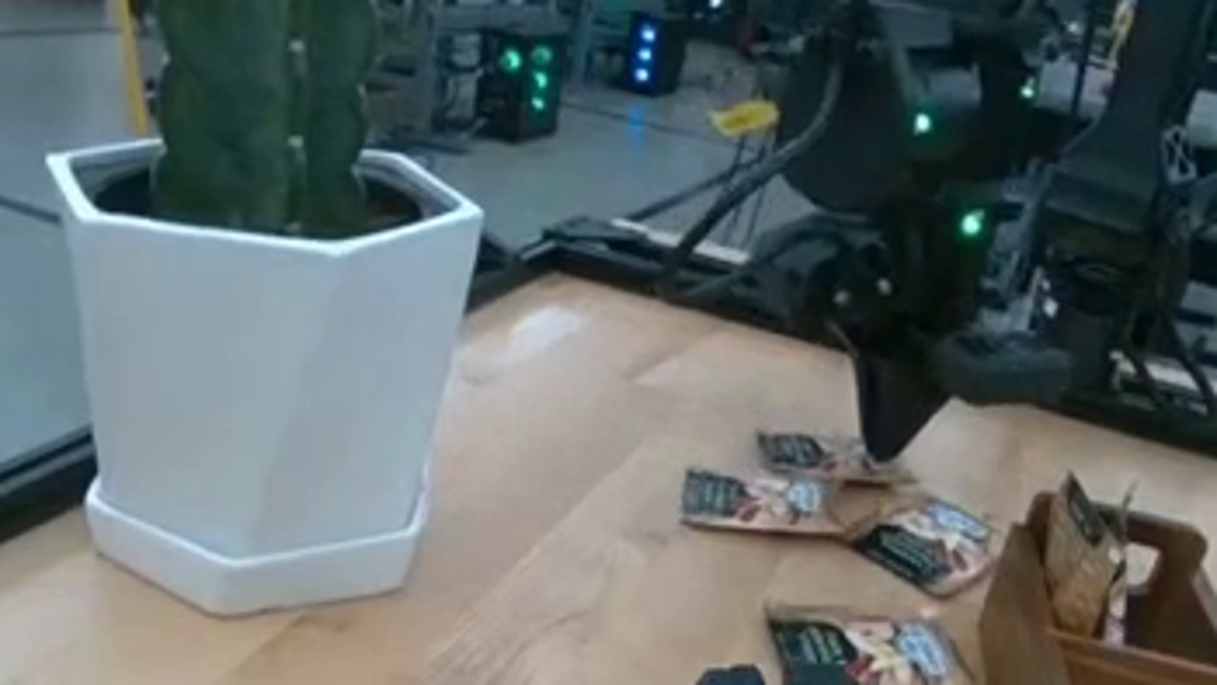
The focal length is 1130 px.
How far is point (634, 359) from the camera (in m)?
0.680
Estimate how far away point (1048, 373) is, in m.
0.475
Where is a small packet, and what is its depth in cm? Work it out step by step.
Position in the image: (895, 655)
Opposite edges: (778, 646), (964, 672)
Span in the image = √((964 − 778)² + (672 − 646)²) = 188 px
Actual span ≈ 7.1 cm
Distance from the camera = focal length × actual span / span in the image = 1130 × 7.1 / 188 = 42.7 cm
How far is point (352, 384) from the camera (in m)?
0.367
